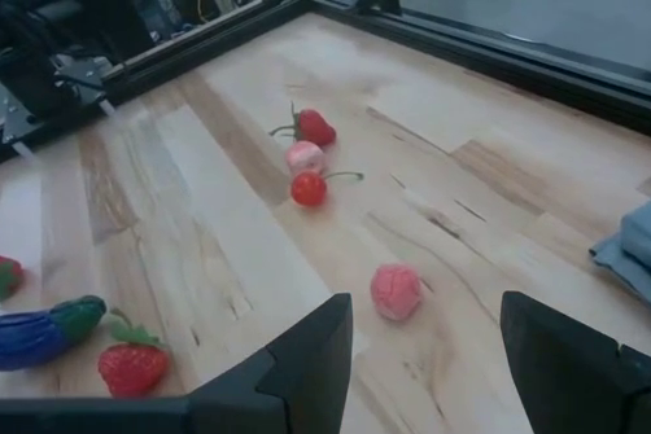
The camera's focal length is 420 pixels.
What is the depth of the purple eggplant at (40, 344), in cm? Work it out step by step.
Physical size ≈ 3.1 cm
Endpoints: (34, 313), (45, 362)
Size in pixels = √((45 - 34)² + (362 - 313)²) = 50 px
Depth = focal length × physical size / size in pixels = 420 × 3.1 / 50 = 26.0 cm
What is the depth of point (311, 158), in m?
0.323
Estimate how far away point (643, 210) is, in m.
0.203
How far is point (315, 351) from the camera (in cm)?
7.2
